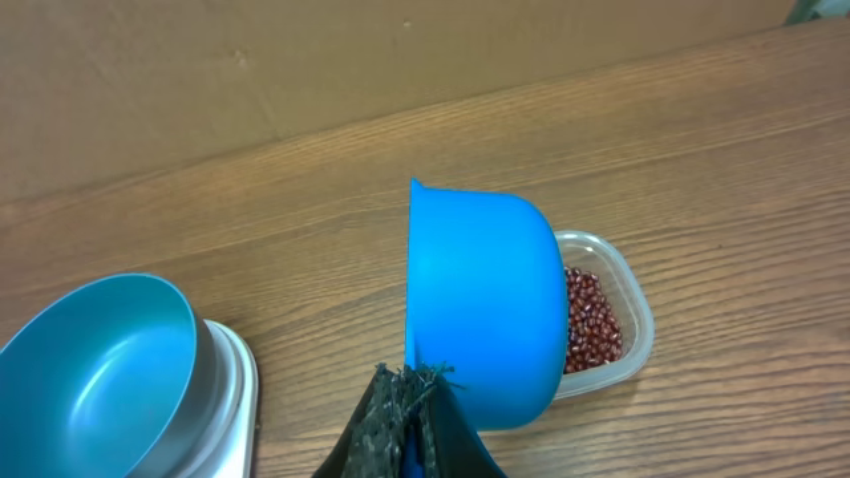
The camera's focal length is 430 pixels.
The hand is nearer to either the blue scoop @ <485, 327> or the bowl @ <589, 254>, and that one is the blue scoop.
